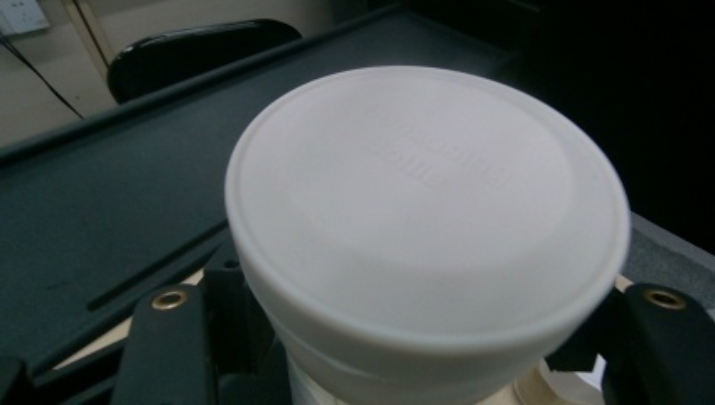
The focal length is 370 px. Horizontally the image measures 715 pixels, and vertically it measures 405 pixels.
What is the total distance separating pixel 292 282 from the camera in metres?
0.062

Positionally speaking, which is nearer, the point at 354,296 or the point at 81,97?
the point at 354,296

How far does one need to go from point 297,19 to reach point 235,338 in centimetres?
182.3

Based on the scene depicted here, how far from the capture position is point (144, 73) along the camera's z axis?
2.342 ft

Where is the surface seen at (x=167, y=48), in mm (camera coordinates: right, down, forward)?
(-361, -294, 690)

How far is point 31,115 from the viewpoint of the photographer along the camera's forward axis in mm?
1189

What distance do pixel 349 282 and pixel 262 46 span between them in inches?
32.80

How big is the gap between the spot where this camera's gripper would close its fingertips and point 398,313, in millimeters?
55

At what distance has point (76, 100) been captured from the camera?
1250 millimetres

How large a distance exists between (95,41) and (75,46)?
5.9 centimetres

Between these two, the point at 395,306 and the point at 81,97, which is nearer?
the point at 395,306

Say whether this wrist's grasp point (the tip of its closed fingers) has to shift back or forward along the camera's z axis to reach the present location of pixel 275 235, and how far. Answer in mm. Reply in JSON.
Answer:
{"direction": "back", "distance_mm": 46}

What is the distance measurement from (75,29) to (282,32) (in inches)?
32.04

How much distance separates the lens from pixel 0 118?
114.3cm

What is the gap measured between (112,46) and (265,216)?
1.511 meters

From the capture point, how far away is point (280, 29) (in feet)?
2.568

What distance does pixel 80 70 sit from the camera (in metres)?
1.206

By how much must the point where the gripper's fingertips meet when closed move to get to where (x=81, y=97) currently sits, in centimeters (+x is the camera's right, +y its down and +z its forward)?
(-96.3, -37.3, 114.0)

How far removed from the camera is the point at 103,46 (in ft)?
3.971

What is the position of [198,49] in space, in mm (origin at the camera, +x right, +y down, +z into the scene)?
(-316, -303, 720)

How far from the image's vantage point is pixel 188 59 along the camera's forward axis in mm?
729

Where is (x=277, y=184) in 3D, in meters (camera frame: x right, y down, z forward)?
(-0.017, -0.004, 0.075)
